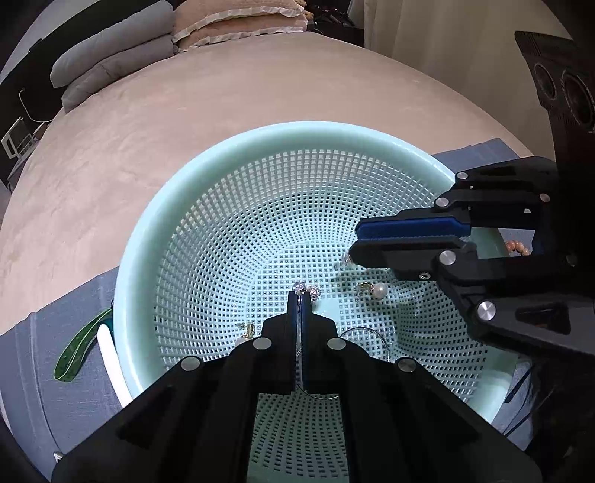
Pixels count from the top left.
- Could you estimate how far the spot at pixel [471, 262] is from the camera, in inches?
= 2.7
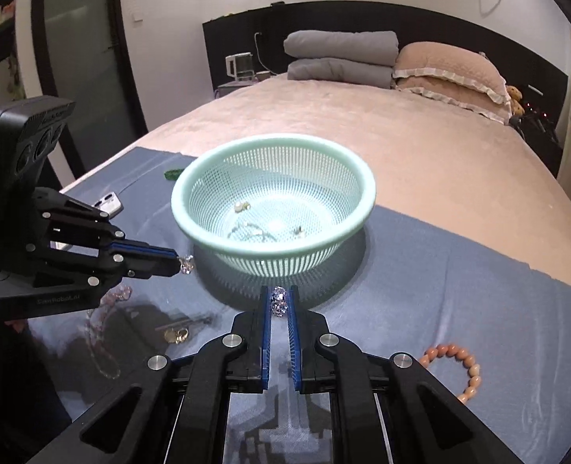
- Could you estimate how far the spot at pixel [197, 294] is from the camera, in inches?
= 9.1
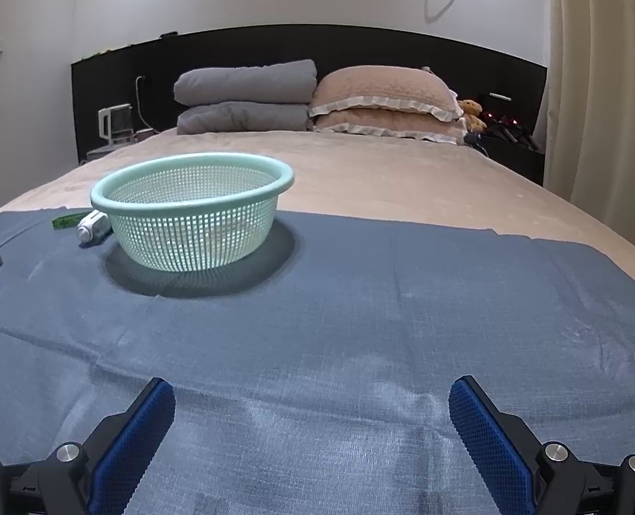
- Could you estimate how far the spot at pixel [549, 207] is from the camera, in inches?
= 23.6
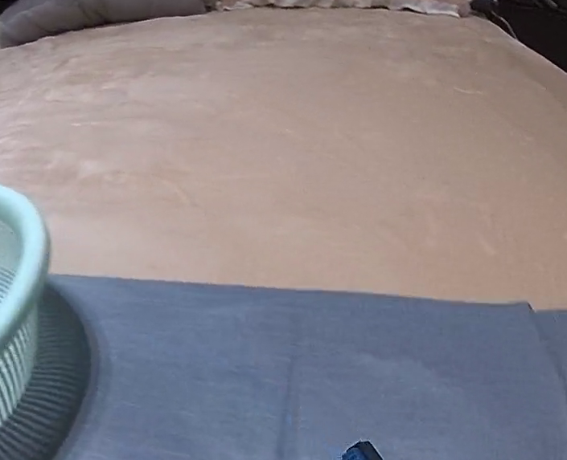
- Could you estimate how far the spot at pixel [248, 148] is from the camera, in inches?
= 18.0
